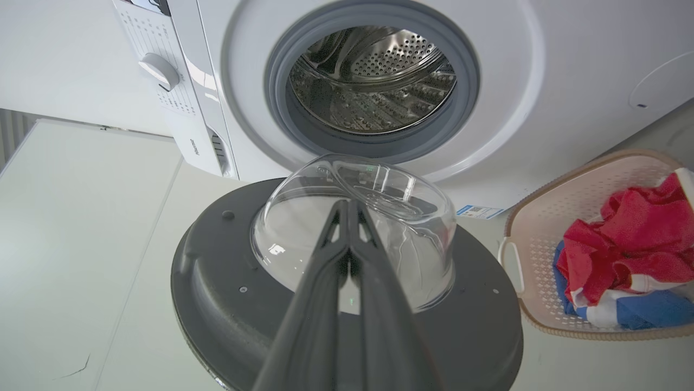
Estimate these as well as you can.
Using depth, how far is the point at <374, 16> from the point at <88, 46>?
[A] 6 in
[B] 45 in
[C] 23 in
[D] 12 in
B
What's the camera's distance to the point at <560, 140>?
[A] 30 in
[B] 86 in
[C] 51 in
[D] 18 in
D
i need the depth for the point at <87, 234>
[A] 81 in
[B] 39 in
B
Looking at this photo, what's the depth of the point at <165, 235>?
[A] 73 in
[B] 40 in
B
What's the z-distance of the point at <117, 221> from the camera?
[A] 40 in
[B] 21 in
[C] 11 in
[D] 6 in
A
Which of the point at <88, 46> and the point at <374, 16> is at the greater distance from the camera?
[A] the point at <374, 16>
[B] the point at <88, 46>
B
What distance is the point at <347, 52> from the camera at?
[A] 65 in
[B] 29 in
[C] 43 in
B
